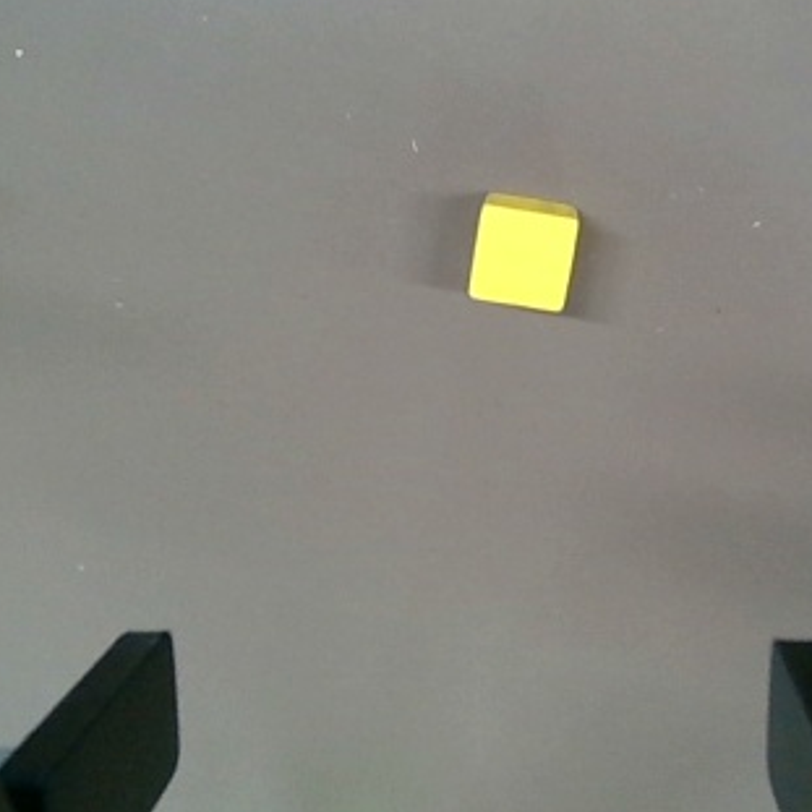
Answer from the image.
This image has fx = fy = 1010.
- width across the yellow block seen at (528, 238) (cm): 4.9
- the yellow block seen at (528, 238) distance from viewpoint (cm): 51.2
